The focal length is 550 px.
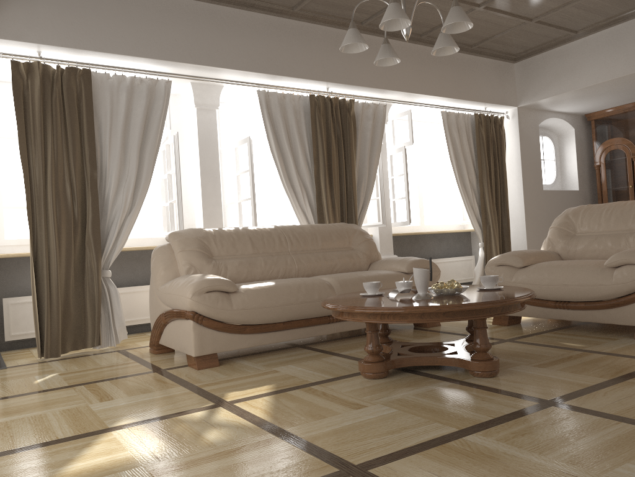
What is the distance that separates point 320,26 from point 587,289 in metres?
3.46

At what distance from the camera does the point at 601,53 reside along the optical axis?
6038mm

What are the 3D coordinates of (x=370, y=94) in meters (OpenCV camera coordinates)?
(0.57, -1.55, 5.95)

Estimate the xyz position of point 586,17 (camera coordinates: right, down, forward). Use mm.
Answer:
(2805, -2300, 5738)

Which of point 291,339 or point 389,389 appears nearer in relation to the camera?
point 389,389

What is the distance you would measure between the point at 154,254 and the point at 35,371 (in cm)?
109

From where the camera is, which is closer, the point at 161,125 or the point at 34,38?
the point at 34,38

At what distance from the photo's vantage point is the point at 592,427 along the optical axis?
1934mm

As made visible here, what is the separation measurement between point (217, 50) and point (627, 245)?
11.8 ft

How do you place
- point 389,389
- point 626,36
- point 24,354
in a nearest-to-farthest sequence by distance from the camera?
point 389,389 < point 24,354 < point 626,36

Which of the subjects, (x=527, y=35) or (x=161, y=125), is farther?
(x=527, y=35)

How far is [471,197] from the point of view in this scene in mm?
6674

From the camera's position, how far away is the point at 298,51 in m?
5.23

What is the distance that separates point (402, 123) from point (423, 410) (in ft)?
18.1

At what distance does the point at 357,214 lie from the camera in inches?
220

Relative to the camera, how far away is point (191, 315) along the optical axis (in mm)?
3308

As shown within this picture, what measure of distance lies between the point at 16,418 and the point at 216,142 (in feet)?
10.9

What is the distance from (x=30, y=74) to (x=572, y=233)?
4.31 meters

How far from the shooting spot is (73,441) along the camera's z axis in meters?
2.15

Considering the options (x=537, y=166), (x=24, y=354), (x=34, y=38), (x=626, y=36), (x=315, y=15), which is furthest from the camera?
(x=537, y=166)

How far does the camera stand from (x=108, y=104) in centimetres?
442

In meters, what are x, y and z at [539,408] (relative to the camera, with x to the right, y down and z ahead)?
(0.88, 0.67, 2.18)

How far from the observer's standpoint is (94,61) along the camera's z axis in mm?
4426
